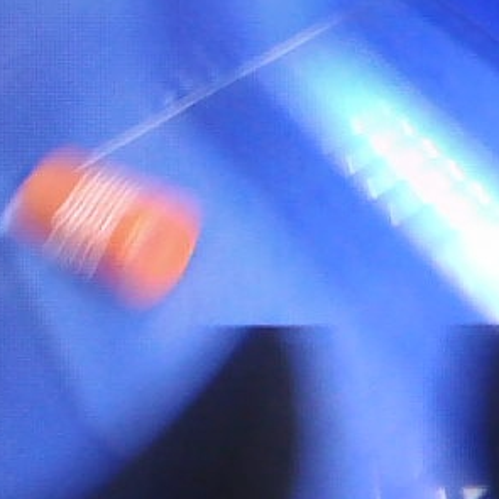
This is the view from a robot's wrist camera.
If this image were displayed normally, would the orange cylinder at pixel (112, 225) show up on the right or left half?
left

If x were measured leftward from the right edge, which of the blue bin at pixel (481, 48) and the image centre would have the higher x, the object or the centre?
the centre

